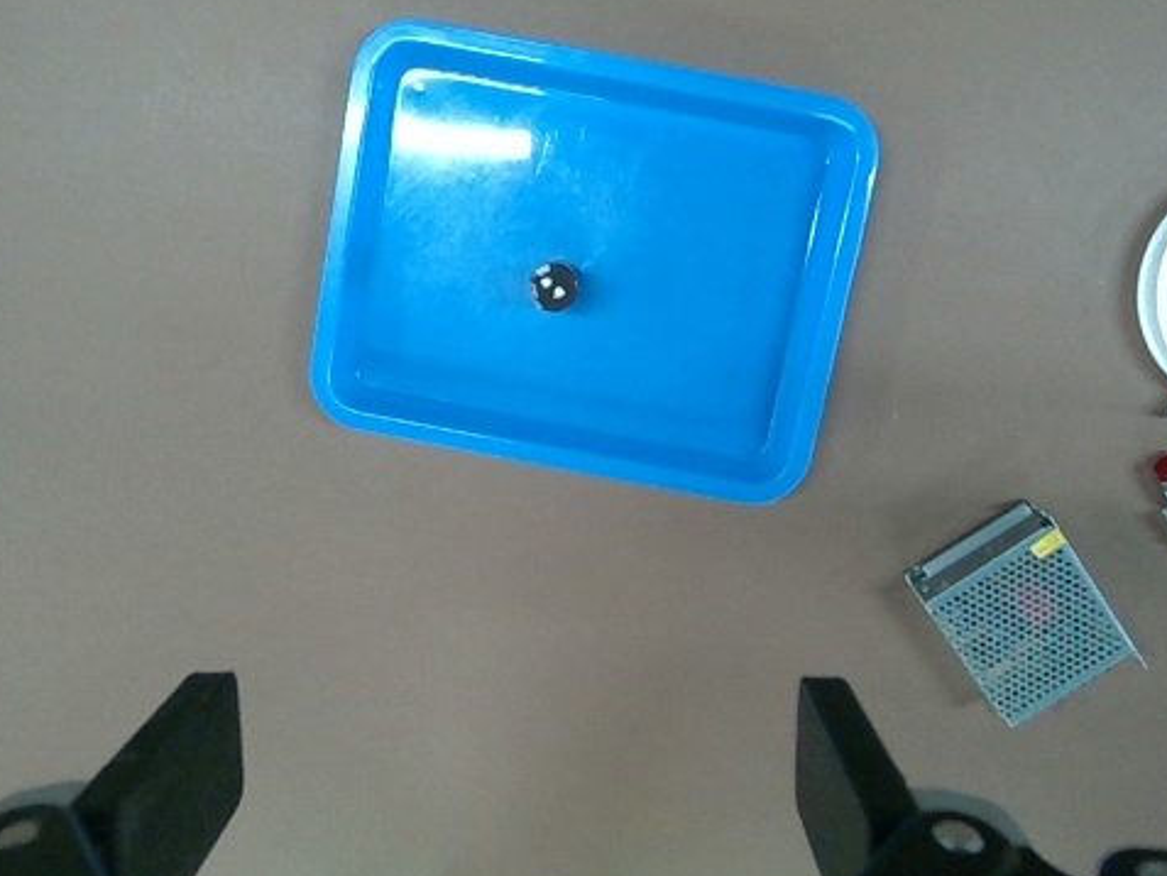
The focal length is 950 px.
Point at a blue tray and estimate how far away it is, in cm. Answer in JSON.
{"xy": [698, 201], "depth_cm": 62.7}
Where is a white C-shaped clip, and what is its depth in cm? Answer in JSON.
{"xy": [1153, 287], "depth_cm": 61.0}
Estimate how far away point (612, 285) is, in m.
0.638
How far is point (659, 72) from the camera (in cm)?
58.7
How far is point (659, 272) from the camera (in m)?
0.635
